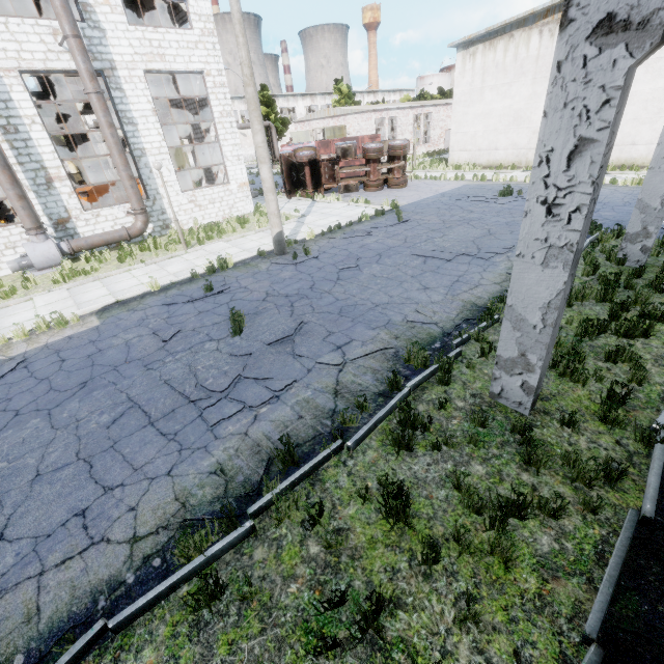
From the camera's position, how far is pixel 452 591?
3.19 meters

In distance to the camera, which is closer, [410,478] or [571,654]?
[571,654]

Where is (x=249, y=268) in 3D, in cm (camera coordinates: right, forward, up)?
(-290, 1167, 224)

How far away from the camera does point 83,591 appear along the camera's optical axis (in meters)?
3.51

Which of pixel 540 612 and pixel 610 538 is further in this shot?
pixel 610 538

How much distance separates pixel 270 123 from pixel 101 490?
1806 inches

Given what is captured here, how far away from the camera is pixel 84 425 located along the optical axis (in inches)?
223

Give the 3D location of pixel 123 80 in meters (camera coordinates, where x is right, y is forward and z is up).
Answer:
(-9.07, 14.48, 10.97)

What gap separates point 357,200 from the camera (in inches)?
742

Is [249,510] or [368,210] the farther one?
[368,210]

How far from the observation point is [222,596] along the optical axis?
3.35 meters

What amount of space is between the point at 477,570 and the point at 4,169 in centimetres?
1814

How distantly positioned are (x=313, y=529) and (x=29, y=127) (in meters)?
18.2

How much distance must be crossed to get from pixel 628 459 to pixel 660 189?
7.33 meters

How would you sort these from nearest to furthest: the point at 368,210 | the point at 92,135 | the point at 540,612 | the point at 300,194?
the point at 540,612 < the point at 368,210 < the point at 300,194 < the point at 92,135

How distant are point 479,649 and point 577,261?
13.0 feet

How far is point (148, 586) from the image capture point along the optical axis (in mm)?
3484

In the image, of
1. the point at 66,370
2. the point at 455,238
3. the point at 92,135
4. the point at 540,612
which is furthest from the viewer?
the point at 92,135

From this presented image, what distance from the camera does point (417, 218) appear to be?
596 inches

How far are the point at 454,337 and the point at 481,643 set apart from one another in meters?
4.69

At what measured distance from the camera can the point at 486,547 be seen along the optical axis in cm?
348

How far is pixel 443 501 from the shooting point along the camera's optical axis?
394 centimetres

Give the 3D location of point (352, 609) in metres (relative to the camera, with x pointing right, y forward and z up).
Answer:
(0.19, 3.15, -2.63)
